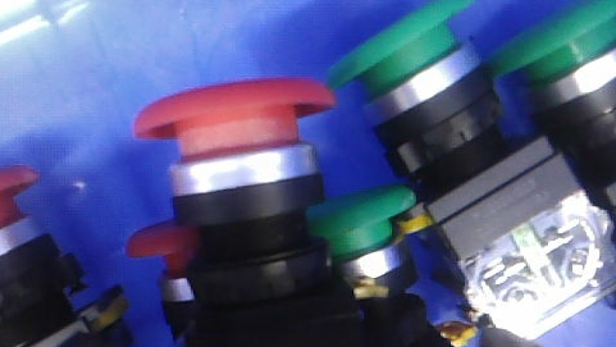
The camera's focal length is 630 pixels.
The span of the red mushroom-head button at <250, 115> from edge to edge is 1.2 centimeters.
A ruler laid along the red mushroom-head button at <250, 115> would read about 3.7 centimeters.
